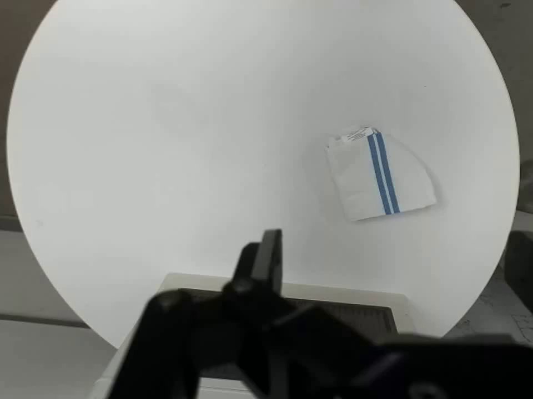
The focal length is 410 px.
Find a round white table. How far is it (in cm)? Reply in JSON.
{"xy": [154, 138], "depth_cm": 69.2}
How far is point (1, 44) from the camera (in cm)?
149.5
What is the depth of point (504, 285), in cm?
139.9
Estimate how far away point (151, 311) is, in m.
0.103
